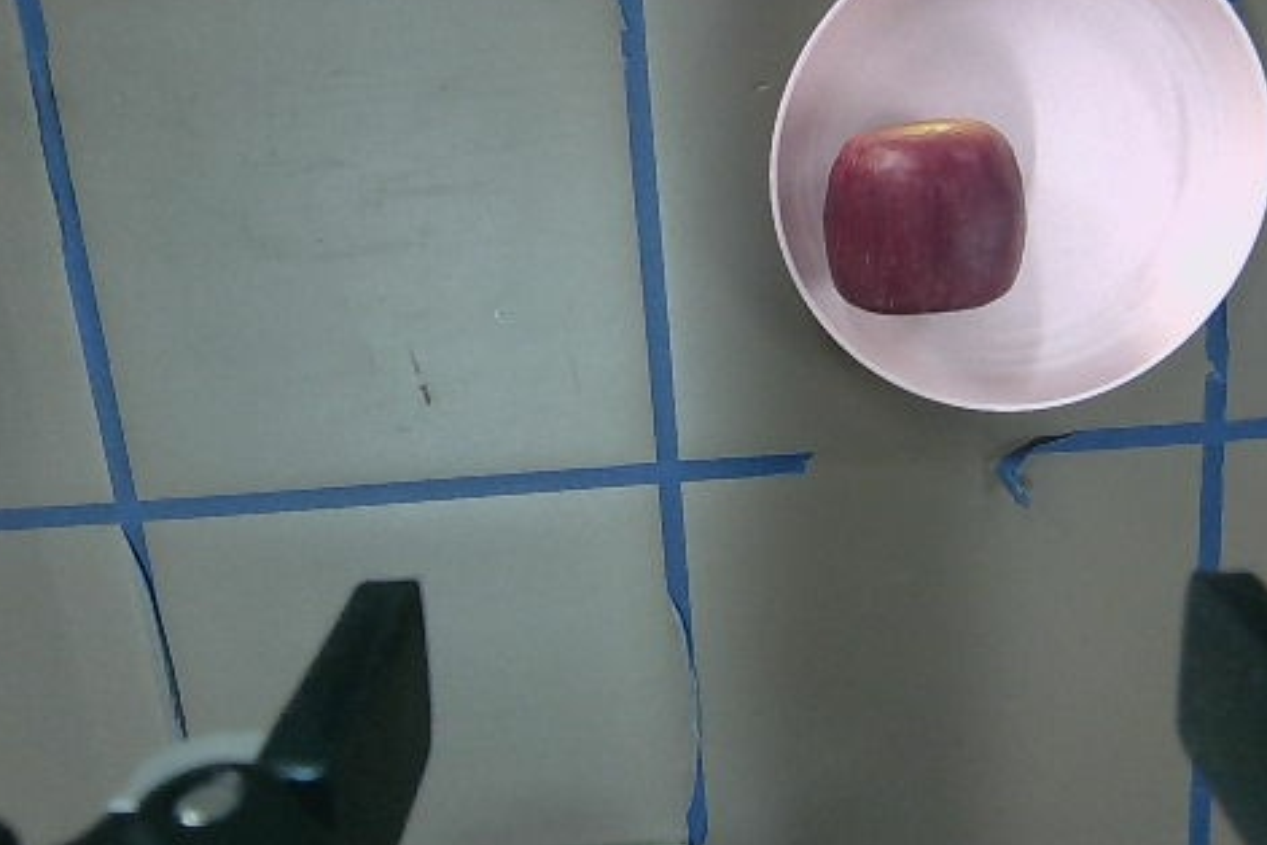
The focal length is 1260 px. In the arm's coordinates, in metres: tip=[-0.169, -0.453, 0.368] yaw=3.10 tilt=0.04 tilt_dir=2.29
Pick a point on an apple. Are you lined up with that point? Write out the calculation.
Apple: pixel (924, 216)
Going straight down, the gripper lands at: (733, 188)
Gap right in the picture ≈ 0.065 m
Gap up in the picture ≈ 0.000 m
Picture right, in the arm's axes = (cos(yaw), sin(yaw)) = (cos(3.10), sin(3.10)) = (-0.999, 0.042)
Picture up, in the arm's axes = (-sin(yaw), cos(yaw)) = (-0.042, -0.999)
Move = gap right · picture right + gap up · picture up = 0.065 · (-0.999, 0.042) + 0.000 · (-0.042, -0.999) = (-0.065, 0.003) m
New position = tip + move = (-0.169, -0.453) + (-0.065, 0.003) = (-0.234, -0.450) m
Distance to move = √((-0.065)² + 0.003²) = 0.065 m
Lined up (within 0.02 m)? 0.065 ≥ 0.02, so no
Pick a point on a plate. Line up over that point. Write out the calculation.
Plate: pixel (1131, 149)
Going straight down, the gripper lands at: (733, 188)
Gap right in the picture ≈ 0.161 m
Gap up in the picture ≈ 0.013 m
Picture right, in the arm's axes = (cos(yaw), sin(yaw)) = (cos(3.10), sin(3.10)) = (-0.999, 0.042)
Picture up, in the arm's axes = (-sin(yaw), cos(yaw)) = (-0.042, -0.999)
Move = gap right · picture right + gap up · picture up = 0.161 · (-0.999, 0.042) + 0.013 · (-0.042, -0.999) = (-0.161, -0.006) m
New position = tip + move = (-0.169, -0.453) + (-0.161, -0.006) = (-0.330, -0.459) m
Distance to move = √((-0.161)² + (-0.006)²) = 0.161 m
Lined up before moving (within 0.02 m)? 0.161 ≥ 0.02, so no
